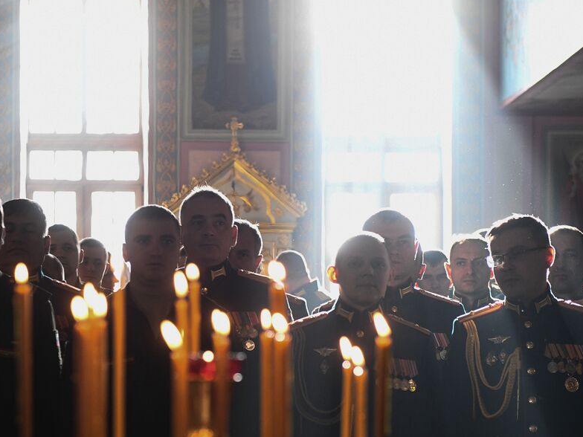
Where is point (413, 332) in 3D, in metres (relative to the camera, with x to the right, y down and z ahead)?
(0.44, 0.41, 4.02)

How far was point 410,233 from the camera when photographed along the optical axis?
497cm

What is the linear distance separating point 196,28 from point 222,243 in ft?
38.7

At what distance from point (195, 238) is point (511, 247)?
1188 millimetres

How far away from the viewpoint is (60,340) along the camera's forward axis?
433cm

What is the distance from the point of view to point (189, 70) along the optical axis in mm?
15631

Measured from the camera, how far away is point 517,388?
3980 mm

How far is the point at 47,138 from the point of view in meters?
16.3

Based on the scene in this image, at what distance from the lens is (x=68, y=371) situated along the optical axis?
147 inches

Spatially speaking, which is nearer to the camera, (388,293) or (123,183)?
(388,293)

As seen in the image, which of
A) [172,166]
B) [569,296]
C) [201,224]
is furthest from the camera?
[172,166]

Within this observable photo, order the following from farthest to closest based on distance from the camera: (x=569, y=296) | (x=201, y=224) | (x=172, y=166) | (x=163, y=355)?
1. (x=172, y=166)
2. (x=569, y=296)
3. (x=201, y=224)
4. (x=163, y=355)

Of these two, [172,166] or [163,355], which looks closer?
[163,355]

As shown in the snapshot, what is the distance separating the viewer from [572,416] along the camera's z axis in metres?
3.92

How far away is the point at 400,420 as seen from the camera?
152 inches

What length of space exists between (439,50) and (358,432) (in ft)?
50.8

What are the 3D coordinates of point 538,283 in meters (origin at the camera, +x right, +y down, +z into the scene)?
(0.88, 0.23, 4.01)

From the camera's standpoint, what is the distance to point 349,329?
3.87m

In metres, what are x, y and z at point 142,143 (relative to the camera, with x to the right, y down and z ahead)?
(-2.22, -1.11, 16.36)

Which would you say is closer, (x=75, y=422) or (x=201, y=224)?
(x=75, y=422)

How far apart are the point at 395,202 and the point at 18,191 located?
553cm

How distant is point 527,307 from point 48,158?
13.1 m

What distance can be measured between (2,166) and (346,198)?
4.99 meters
